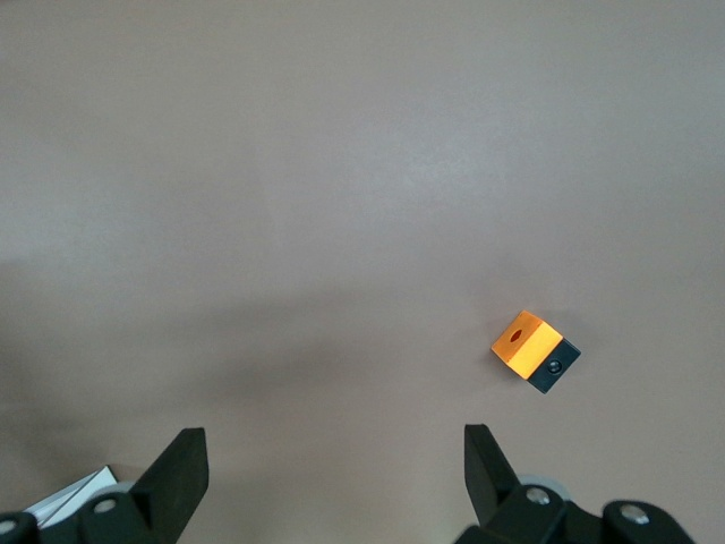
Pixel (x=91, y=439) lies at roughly 0.639 metres from the camera.
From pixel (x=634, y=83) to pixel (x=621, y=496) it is 0.589 metres.
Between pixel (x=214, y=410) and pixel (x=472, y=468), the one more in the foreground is pixel (x=472, y=468).
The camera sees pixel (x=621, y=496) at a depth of 0.648 metres.
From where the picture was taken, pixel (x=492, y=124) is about 0.576 metres away.
